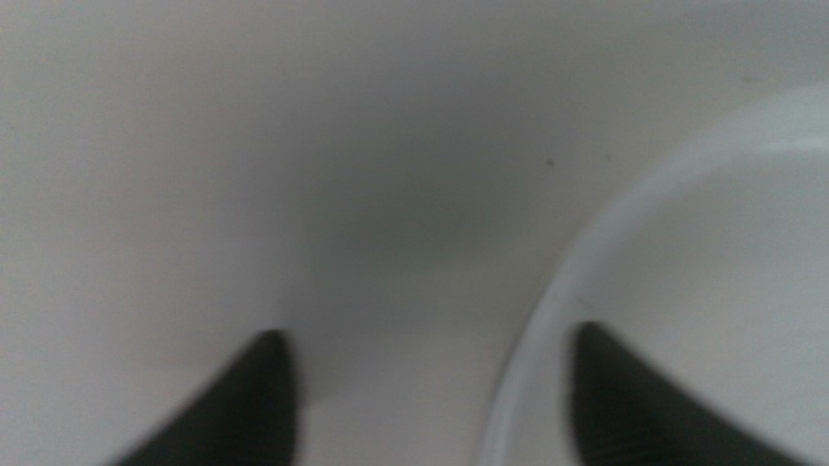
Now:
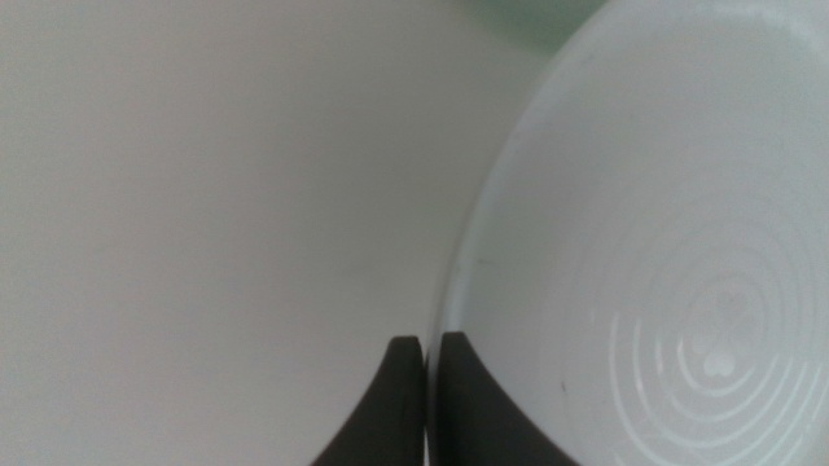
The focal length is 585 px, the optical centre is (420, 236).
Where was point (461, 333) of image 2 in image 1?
on the gripper
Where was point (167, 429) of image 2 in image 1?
out of view
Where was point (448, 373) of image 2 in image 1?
on the gripper
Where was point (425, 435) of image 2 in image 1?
on the gripper
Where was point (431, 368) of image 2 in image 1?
on the gripper
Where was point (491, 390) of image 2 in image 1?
on the gripper
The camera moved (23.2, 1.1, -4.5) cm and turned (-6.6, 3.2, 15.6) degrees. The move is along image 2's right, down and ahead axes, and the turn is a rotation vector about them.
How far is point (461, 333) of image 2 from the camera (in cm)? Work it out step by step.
In image 1: it moves with the camera, so can't triangulate
Estimated depth ~ 11.7 cm
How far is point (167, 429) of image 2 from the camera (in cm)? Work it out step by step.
In image 1: out of view, so can't triangulate
Estimated depth ~ 19.9 cm
